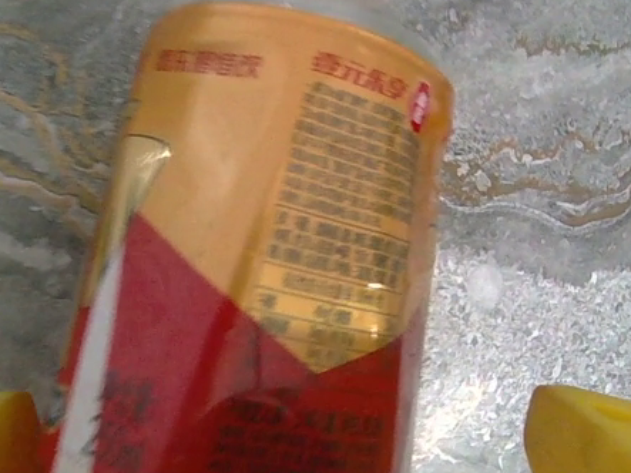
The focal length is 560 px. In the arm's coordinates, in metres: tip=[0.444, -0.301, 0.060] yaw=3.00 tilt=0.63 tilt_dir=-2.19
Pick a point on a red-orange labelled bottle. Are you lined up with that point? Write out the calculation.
Red-orange labelled bottle: pixel (265, 297)
Spot straight below the gripper: (279, 420)
Offset right in the picture ≈ -0.010 m
Offset up in the picture ≈ 0.021 m
Picture right, in the arm's axes = (cos(yaw), sin(yaw)) = (cos(3.00), sin(3.00)) = (-0.990, 0.141)
Picture up, in the arm's axes = (-sin(yaw), cos(yaw)) = (-0.141, -0.990)
Move = offset right * picture right + offset up * picture up = -0.010 * (-0.990, 0.141) + 0.021 * (-0.141, -0.990) = (0.007, -0.022) m
New position = tip + move = (0.444, -0.301) + (0.007, -0.022) = (0.451, -0.323) m
Length of the move = sqrt(0.007^2 + (-0.022)^2) = 0.023 m
Lined up (within 0.02 m)? 0.023 >= 0.02, so no
